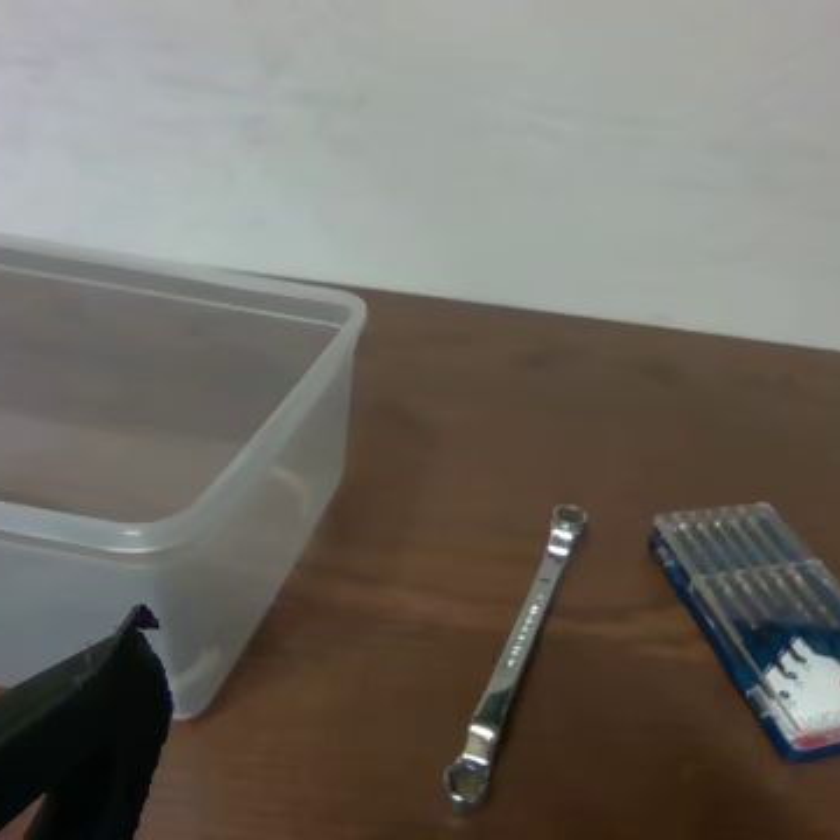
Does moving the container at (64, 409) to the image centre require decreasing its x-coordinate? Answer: no
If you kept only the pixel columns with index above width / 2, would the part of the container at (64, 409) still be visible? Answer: no
